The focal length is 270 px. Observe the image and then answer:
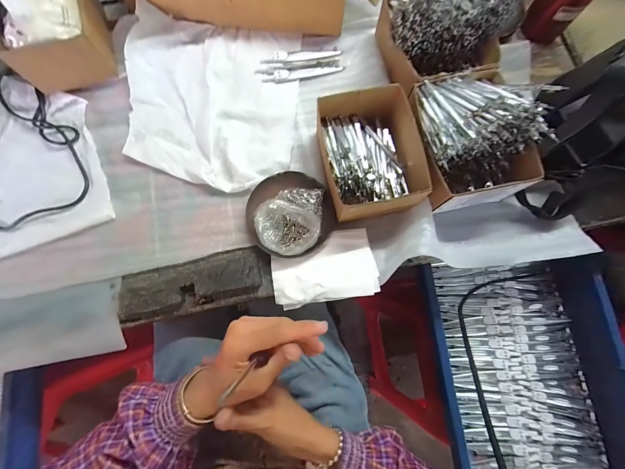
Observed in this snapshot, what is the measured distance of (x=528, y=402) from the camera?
450 mm

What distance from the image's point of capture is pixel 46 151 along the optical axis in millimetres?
393

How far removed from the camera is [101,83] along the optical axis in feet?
1.384

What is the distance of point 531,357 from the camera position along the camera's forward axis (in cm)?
46.1

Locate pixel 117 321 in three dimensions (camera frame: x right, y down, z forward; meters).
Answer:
(-0.251, 0.112, 0.351)

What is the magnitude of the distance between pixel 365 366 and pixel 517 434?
1.754ft

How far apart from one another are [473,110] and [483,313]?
348 mm

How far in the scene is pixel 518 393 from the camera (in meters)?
0.454

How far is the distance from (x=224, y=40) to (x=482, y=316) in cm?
63.1

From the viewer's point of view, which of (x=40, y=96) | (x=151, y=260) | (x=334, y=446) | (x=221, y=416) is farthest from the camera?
(x=40, y=96)

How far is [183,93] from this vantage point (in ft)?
1.335

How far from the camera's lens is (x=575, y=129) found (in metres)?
0.336

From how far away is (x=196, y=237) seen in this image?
37.7 cm

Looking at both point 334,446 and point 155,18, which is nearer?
point 334,446

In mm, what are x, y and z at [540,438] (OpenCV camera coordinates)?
(368, 329, 439)

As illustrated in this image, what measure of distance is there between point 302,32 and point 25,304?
55.6cm

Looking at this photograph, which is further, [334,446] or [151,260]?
[151,260]

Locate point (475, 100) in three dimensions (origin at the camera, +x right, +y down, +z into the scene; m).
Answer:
(0.193, -0.158, 0.321)

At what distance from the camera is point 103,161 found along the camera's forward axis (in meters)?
0.393

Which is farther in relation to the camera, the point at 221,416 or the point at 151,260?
the point at 151,260

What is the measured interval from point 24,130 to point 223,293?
1.253ft

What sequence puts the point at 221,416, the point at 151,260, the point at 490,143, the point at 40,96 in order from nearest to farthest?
the point at 221,416 < the point at 490,143 < the point at 151,260 < the point at 40,96
